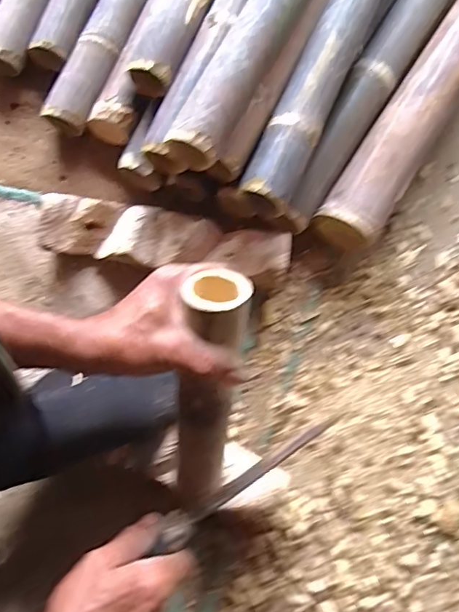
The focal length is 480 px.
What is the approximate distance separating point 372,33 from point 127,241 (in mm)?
458

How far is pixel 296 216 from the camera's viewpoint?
584mm

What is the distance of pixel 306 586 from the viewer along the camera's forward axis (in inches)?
23.02

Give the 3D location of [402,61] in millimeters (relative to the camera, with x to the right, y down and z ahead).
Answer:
(236, -340, 639)

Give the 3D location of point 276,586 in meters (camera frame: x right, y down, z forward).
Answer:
(0.049, 0.300, 0.583)

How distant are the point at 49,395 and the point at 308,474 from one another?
1.029 ft

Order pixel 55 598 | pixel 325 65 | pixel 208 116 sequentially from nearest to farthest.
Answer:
pixel 55 598 < pixel 208 116 < pixel 325 65

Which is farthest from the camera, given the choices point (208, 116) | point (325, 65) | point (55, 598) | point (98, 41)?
point (98, 41)

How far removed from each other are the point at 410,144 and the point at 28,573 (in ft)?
2.19

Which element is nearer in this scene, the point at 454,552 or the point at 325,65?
the point at 325,65

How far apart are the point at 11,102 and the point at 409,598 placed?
0.78m

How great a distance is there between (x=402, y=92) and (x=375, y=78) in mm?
40

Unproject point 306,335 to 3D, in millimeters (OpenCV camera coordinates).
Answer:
(95, 28, 624)

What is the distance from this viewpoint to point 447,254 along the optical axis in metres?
0.66

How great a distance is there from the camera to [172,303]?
1.285ft

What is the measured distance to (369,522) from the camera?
602mm

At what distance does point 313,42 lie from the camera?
561 millimetres

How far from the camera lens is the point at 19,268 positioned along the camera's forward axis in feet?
1.97

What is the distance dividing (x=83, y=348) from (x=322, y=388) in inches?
13.24

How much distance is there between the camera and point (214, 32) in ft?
1.82

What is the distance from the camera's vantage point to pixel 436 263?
2.140 ft

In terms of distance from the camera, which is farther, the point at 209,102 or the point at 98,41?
the point at 98,41

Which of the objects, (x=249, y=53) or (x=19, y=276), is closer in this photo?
(x=249, y=53)
